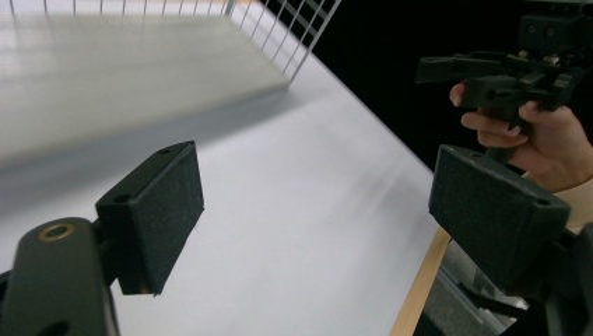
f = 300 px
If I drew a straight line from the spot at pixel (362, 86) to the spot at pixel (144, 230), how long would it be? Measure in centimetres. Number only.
58.4
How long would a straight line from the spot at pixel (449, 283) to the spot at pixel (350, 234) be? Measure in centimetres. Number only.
96.7
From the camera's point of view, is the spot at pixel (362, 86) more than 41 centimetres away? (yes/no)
yes
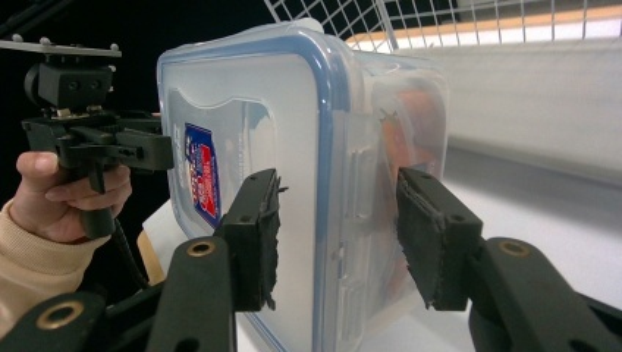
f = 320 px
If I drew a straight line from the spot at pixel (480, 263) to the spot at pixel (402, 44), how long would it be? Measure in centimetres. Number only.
48.2
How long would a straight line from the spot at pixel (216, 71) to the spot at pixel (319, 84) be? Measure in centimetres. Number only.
10.0
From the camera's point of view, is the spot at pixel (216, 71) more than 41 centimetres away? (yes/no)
no
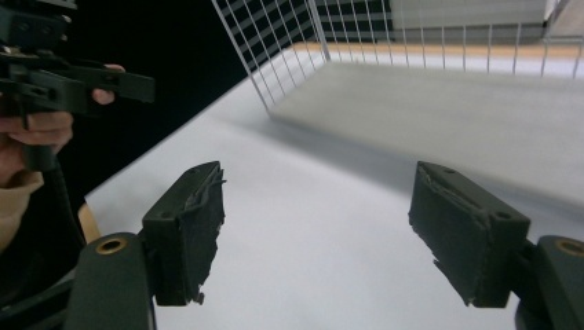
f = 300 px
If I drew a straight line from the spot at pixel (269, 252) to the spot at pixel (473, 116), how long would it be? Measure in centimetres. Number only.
25.5
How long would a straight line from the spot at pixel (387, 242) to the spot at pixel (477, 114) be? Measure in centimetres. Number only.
17.0
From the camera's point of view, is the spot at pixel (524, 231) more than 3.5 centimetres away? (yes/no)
yes
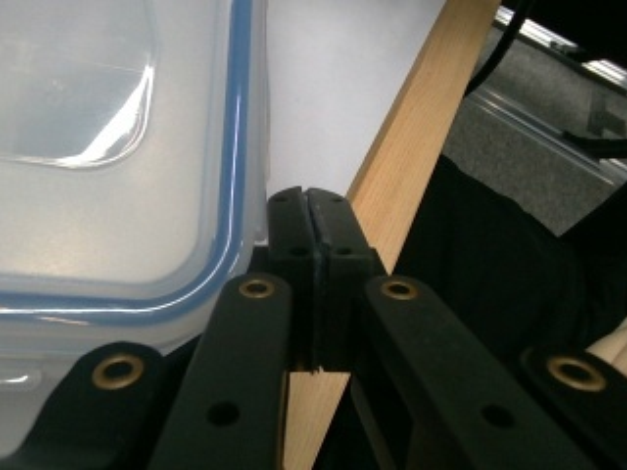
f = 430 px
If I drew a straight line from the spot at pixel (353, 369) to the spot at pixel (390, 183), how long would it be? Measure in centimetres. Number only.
11.7
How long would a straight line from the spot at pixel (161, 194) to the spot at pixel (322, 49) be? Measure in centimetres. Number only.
11.3
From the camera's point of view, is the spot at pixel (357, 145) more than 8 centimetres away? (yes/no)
yes
